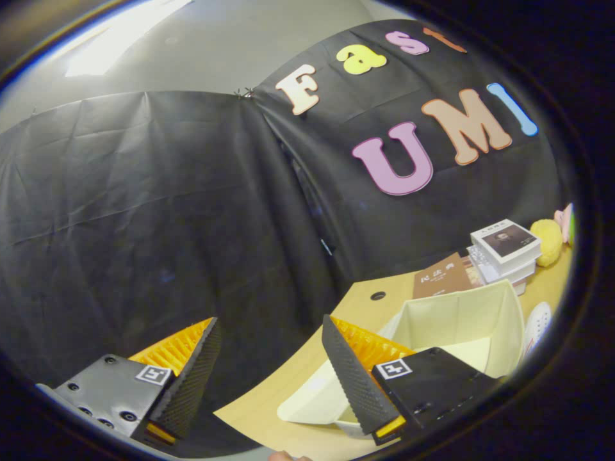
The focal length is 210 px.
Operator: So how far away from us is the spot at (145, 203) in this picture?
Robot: approx. 51.2 centimetres
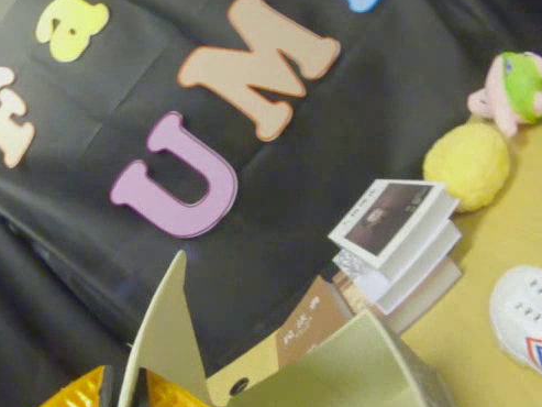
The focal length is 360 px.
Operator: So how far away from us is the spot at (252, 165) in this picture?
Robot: approx. 99.1 centimetres
